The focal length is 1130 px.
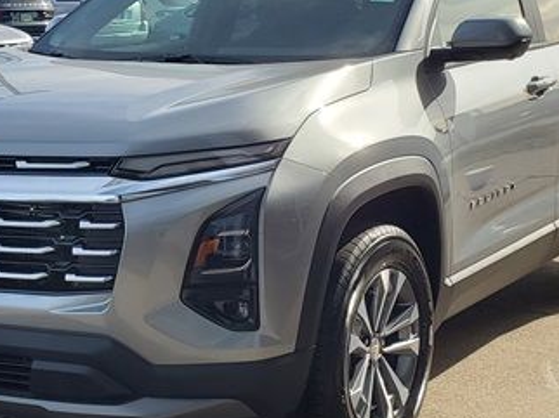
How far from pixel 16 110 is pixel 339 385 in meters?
1.32

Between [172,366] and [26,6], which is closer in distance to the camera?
[172,366]

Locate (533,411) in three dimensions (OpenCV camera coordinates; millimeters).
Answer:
(985, 787, 4467)

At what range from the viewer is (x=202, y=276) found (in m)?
3.23

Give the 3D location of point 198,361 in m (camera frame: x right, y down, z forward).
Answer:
(-0.23, 0.44, 3.26)

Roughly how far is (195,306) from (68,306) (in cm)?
36

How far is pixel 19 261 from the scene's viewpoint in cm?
330

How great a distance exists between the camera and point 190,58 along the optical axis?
14.0 ft

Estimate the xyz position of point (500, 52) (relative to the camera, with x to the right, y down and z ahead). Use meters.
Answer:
(0.80, -0.57, 4.13)

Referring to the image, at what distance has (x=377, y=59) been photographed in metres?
3.97

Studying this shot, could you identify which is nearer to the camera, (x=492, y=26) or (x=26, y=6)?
(x=492, y=26)

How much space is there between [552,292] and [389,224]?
256cm

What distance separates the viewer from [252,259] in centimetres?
324

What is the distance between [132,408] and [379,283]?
3.22 ft

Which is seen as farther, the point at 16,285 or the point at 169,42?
the point at 169,42

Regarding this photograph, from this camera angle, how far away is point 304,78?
12.1 feet

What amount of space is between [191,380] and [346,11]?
69.1 inches

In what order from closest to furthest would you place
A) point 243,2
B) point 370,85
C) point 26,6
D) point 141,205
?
point 141,205 < point 370,85 < point 243,2 < point 26,6

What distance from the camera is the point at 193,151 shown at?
128 inches

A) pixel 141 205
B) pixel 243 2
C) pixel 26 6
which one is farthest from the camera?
pixel 26 6

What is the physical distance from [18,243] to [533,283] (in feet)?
12.5

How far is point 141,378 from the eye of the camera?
10.6 feet

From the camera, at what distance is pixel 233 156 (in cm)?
328
